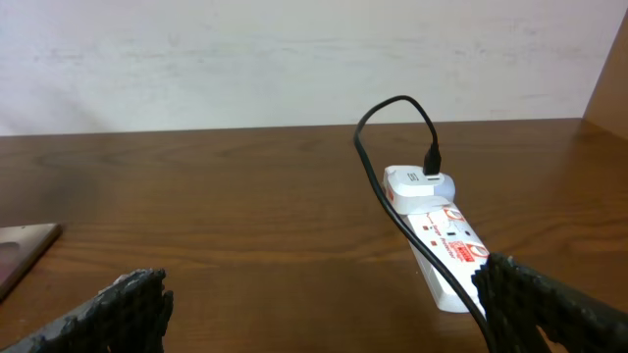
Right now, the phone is 39.9 centimeters from the gripper tips.
